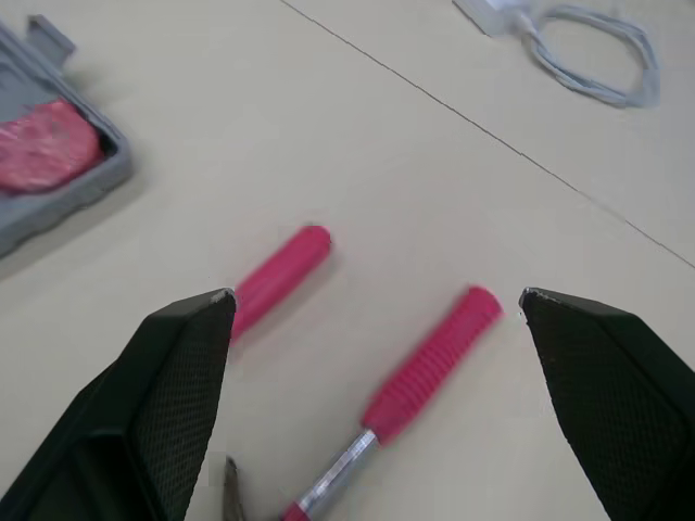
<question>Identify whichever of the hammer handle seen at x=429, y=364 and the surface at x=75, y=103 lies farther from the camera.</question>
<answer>The surface at x=75, y=103 is the more distant one.</answer>
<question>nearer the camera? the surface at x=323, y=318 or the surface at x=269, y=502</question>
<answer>The surface at x=269, y=502, I think.</answer>
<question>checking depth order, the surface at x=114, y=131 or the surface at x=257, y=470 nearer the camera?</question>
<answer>Pretty sure it's the surface at x=257, y=470.</answer>
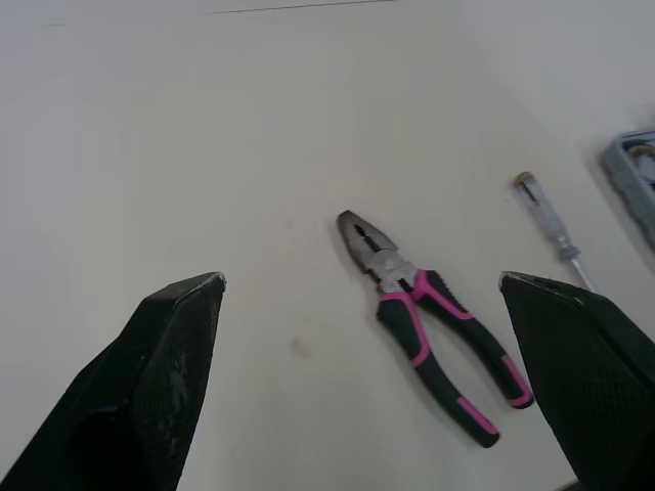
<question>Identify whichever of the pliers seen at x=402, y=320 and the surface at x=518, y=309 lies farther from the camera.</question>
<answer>The pliers seen at x=402, y=320 is the more distant one.</answer>
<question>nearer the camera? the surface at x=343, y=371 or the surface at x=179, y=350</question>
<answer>The surface at x=179, y=350, I think.</answer>
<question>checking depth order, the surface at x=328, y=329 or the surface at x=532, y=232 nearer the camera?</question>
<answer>Pretty sure it's the surface at x=328, y=329.</answer>
